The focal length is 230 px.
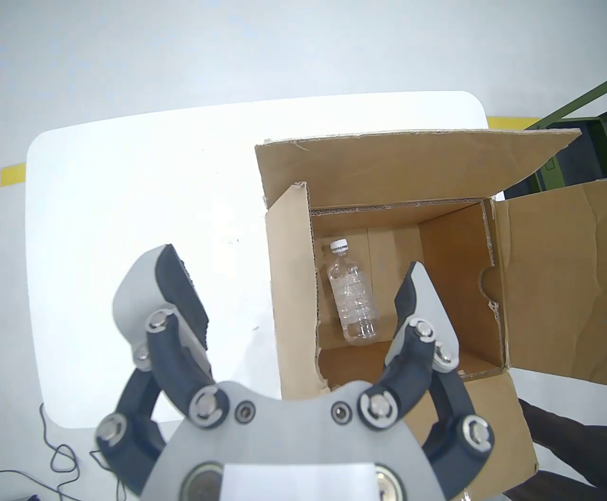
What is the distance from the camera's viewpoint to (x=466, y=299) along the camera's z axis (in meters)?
0.343

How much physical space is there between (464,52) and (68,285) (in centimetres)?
204.0

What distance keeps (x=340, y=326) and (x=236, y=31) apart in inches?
59.49

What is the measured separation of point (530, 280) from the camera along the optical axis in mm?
259

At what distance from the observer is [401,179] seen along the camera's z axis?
8.68 inches

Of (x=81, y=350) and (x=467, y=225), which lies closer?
(x=467, y=225)

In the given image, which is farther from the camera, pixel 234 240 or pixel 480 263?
pixel 234 240

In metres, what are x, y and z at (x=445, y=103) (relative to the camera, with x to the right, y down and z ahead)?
(0.333, -0.331, 0.477)

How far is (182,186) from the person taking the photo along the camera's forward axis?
432mm

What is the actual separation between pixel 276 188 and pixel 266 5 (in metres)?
1.592

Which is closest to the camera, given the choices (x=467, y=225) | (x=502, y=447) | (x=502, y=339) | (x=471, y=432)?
(x=471, y=432)

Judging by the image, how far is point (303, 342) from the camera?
179 mm

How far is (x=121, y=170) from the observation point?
42.6cm

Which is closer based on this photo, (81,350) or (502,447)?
(502,447)

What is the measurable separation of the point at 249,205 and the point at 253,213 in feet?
0.056

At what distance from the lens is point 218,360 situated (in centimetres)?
41.5

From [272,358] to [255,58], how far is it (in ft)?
4.518

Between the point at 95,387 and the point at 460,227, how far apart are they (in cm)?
69.9

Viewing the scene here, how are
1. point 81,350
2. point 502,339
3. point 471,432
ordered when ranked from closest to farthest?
1. point 471,432
2. point 502,339
3. point 81,350

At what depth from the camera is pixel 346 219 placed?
32.9cm

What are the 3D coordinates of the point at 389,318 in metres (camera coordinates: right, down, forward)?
(0.182, 0.125, 0.435)

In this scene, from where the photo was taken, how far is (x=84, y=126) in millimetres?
426

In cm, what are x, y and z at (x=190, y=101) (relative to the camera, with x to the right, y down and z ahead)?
(-50.5, -73.4, 106.1)
